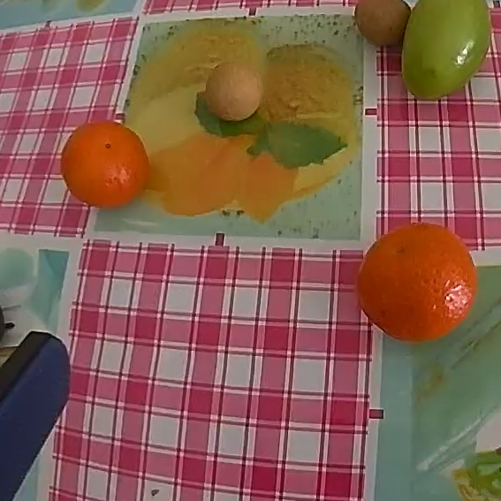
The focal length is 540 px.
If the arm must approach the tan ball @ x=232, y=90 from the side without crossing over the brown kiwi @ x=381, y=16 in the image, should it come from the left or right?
left
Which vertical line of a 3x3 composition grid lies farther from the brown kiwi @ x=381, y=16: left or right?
left
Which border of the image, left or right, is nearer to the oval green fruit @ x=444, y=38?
right
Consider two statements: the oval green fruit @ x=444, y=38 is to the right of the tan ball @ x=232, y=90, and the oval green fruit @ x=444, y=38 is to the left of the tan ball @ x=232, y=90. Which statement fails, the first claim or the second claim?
the second claim
